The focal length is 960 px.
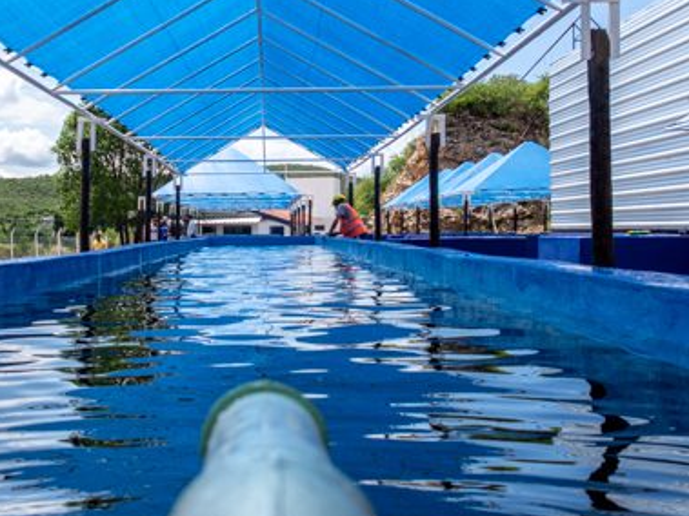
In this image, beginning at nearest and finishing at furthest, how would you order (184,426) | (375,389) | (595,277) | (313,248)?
(184,426)
(375,389)
(595,277)
(313,248)

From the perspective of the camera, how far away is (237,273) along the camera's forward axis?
14.3m

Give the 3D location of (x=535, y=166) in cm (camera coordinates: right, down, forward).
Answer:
(432, -210, 2222)

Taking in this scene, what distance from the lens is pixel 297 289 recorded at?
1057 centimetres

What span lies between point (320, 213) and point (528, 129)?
16.3m

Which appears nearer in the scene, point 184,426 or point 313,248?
point 184,426

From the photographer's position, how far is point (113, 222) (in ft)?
175

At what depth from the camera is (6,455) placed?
301cm

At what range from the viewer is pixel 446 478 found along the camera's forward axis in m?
2.83

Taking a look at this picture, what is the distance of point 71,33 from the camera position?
11.5 meters

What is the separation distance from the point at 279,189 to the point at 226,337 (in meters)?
22.5

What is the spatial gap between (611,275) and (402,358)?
2.14 m

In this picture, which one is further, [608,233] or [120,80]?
[120,80]

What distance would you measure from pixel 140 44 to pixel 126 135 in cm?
493

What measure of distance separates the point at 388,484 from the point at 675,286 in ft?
11.2

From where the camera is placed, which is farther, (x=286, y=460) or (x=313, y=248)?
(x=313, y=248)

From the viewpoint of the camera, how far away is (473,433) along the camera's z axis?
3.44 metres

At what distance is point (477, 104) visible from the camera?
55.2 meters

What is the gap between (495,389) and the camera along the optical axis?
4.35 meters

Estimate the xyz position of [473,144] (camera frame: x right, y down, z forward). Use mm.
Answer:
(7133, -6347, 54035)

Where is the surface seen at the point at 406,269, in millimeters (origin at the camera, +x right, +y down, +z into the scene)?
(879, 167, 13978)

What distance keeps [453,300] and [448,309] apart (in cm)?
95

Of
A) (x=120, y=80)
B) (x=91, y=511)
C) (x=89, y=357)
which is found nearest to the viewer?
(x=91, y=511)
